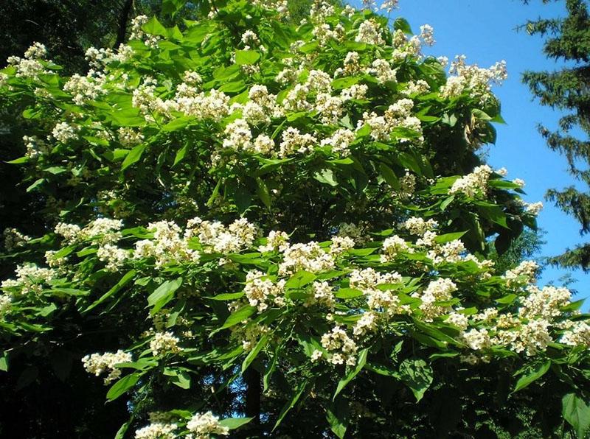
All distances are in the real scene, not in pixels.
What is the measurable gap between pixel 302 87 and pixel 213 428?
2.19 m

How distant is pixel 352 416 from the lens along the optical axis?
12.7ft

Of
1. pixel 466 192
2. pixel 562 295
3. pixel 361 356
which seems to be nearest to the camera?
pixel 361 356

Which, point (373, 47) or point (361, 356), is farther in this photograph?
point (373, 47)

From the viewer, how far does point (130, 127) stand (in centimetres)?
418

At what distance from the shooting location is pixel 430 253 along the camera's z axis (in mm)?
3637

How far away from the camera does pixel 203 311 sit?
3.74 metres

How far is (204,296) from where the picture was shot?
3.48 metres

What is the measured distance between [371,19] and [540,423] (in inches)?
142

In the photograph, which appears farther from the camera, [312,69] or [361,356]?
[312,69]

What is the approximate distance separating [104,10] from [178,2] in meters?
7.17

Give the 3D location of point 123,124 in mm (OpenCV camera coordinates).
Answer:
(-1086, -605, 3824)

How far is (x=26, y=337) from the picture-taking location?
4.05 metres

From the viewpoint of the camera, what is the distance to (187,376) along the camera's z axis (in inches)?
125

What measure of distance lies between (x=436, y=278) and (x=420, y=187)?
1404 mm

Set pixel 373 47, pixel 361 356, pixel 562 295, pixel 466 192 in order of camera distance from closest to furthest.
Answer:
pixel 361 356 < pixel 562 295 < pixel 466 192 < pixel 373 47

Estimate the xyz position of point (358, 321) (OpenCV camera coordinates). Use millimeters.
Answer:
(296, 474, 2805)

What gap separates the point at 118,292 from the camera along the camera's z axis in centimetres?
403

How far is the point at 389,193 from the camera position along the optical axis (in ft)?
14.8

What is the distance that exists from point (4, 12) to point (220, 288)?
7425mm

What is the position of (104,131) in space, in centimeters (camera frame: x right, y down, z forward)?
(-140, -65, 443)

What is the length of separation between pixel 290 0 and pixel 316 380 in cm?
1061

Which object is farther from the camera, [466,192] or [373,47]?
[373,47]
